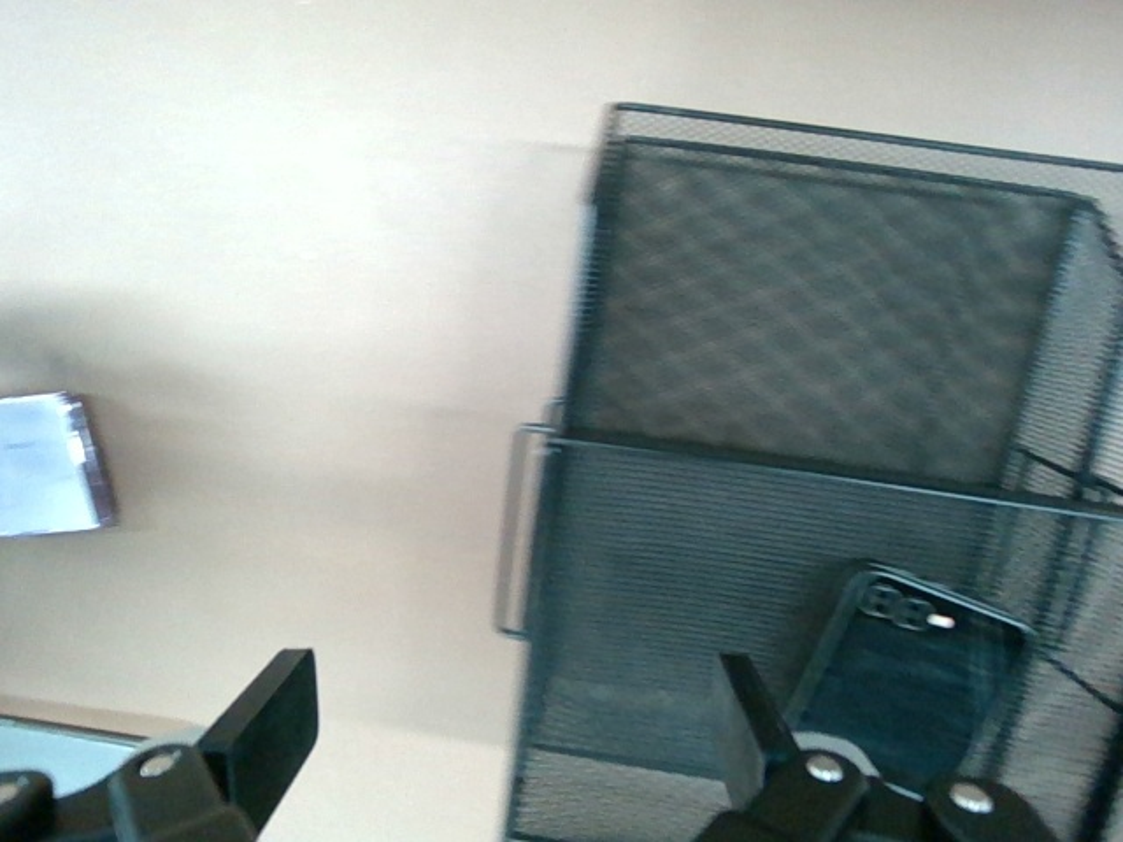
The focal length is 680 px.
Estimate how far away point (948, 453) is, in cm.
38.0
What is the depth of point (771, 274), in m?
0.369
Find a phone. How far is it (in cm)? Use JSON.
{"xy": [915, 662], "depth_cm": 25.9}
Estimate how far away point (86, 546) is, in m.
0.437
